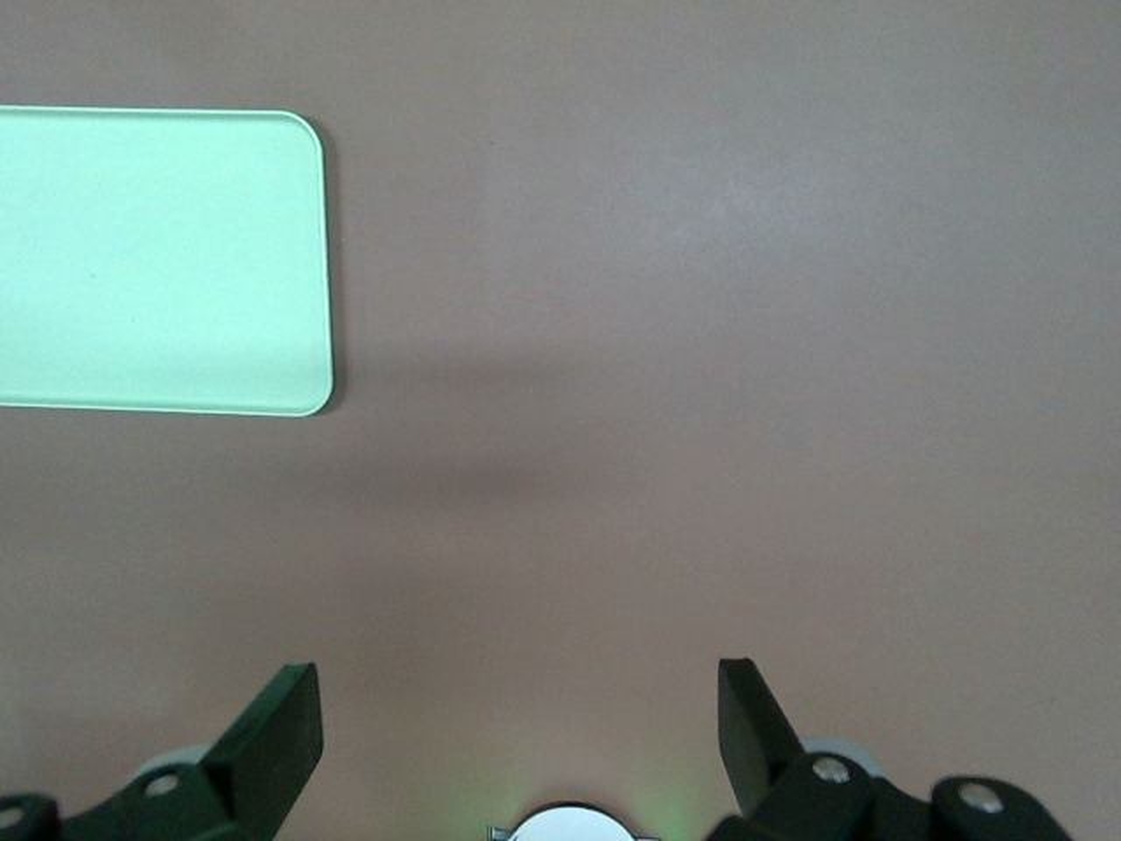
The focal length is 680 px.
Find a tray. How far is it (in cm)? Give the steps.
Position in the image: (165, 232)
Edge pixels: (166, 111), (166, 409)
Size in pixels = 409 - 111 = 298 px
Actual size ~ 26.6 cm
Distance = focal length * actual size / size in pixels = 680 * 26.6 / 298 = 60.7 cm
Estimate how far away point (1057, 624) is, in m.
0.643
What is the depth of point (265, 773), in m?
0.122
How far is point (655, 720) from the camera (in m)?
0.689
